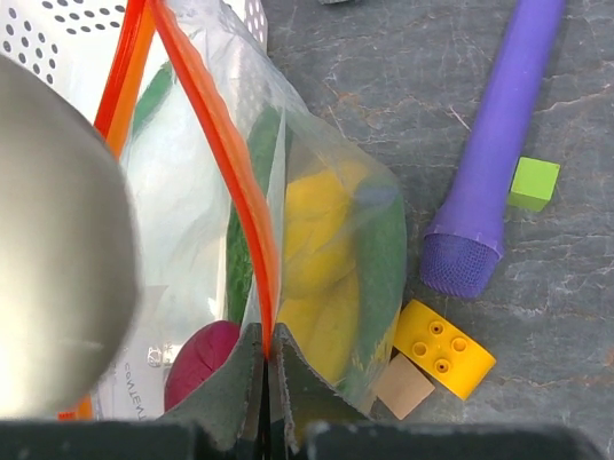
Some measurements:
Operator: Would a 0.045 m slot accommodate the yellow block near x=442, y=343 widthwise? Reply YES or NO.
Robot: YES.
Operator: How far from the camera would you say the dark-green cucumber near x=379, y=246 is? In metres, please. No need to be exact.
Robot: 0.31 m.
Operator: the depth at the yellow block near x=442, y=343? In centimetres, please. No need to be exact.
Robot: 30 cm.
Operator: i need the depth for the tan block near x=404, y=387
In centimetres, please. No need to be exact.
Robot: 31 cm.
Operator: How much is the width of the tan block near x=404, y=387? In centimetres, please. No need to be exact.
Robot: 3 cm.
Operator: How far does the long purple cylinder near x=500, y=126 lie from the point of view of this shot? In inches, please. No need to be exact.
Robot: 12 in.
